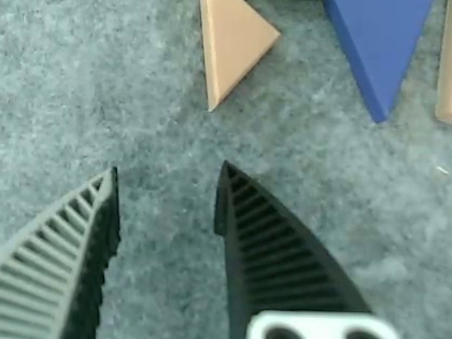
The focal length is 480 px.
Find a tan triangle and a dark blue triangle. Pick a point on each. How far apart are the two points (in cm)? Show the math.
Tan triangle: at (239, 36), depth ≈ 15.3 cm
Dark blue triangle: at (378, 11), depth ≈ 16.2 cm
Gap across the image ≈ 4.8 cm
Depth gap = 16.2 - 15.3 = 0.9 cm
Straight-line distance = sqrt(gap across the image^2 + depth gap^2) = sqrt(4.8^2 + 0.9^2) = 4.9 cm
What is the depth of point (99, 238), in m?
0.11
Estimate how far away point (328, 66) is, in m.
0.16
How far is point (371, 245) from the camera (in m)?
0.15
